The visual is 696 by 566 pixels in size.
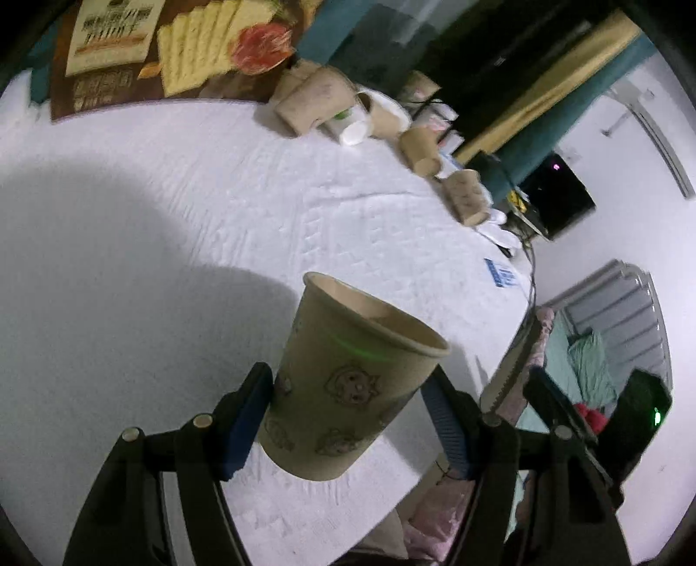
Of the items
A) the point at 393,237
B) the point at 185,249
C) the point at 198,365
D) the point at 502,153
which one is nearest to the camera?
the point at 198,365

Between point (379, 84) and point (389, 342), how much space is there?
35.40 inches

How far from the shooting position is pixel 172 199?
0.571 feet

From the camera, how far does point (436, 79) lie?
0.818 metres

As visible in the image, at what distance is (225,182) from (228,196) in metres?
0.019

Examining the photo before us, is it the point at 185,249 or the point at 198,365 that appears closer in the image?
the point at 198,365

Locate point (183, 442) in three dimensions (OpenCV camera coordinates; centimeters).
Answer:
(-4.9, 4.4, 6.1)

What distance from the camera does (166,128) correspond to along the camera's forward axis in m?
0.201

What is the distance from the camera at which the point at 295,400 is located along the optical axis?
0.320 feet

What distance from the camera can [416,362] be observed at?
8.7 cm

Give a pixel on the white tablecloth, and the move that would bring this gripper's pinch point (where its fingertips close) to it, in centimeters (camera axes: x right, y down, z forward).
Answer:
(152, 261), offset (-13.0, -5.9, 1.7)

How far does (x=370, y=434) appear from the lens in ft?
0.325

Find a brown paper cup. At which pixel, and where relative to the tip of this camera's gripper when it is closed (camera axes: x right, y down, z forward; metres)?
(348,383), offset (0.002, -0.006, -0.043)

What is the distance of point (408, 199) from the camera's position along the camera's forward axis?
363 mm

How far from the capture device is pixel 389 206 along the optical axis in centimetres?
32.5

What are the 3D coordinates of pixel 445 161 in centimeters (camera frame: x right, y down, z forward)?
(21.9, -29.6, 49.9)

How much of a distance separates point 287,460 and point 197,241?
0.517 feet

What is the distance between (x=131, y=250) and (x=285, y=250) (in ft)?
0.403

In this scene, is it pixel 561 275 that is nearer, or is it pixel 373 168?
pixel 373 168
